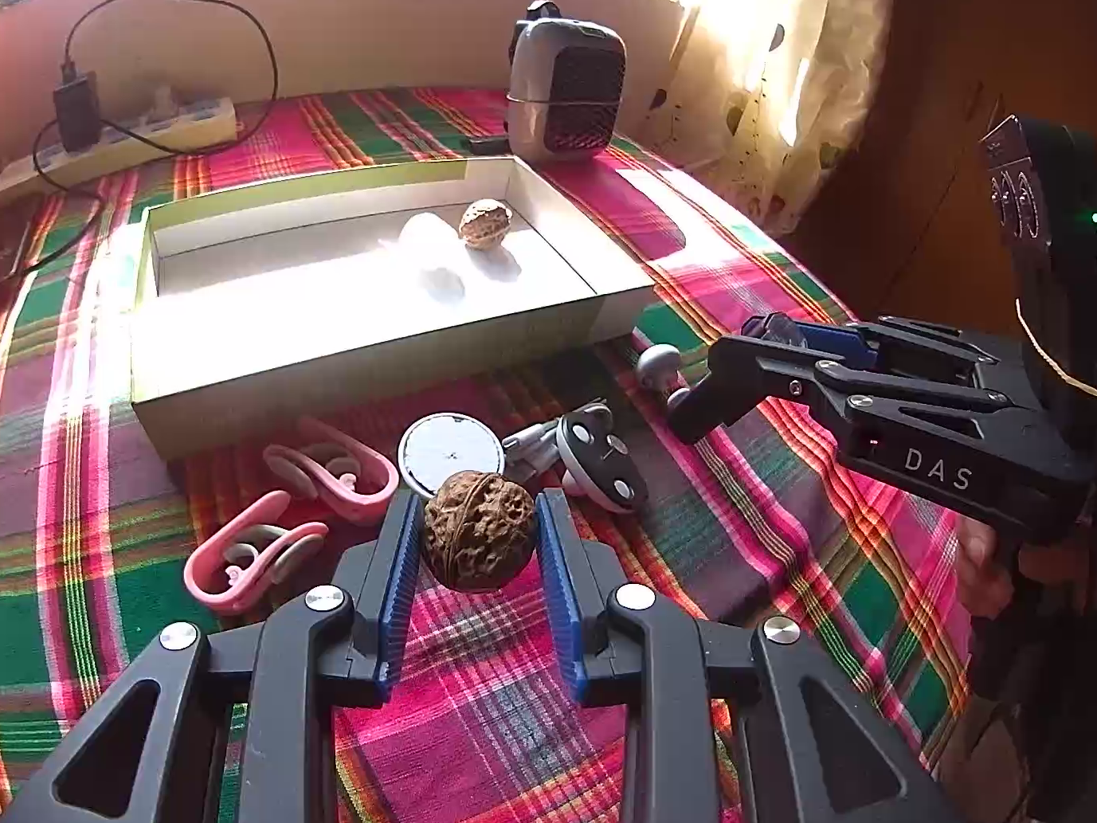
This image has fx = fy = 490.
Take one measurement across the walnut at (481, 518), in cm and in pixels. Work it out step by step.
Physical size: about 2.9 cm
Endpoints: (473, 592), (486, 473)
Apparent size = sqrt((486 - 473)^2 + (592 - 473)^2) = 120 px
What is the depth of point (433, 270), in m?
0.27
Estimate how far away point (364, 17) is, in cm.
43.7
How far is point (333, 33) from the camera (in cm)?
43.6
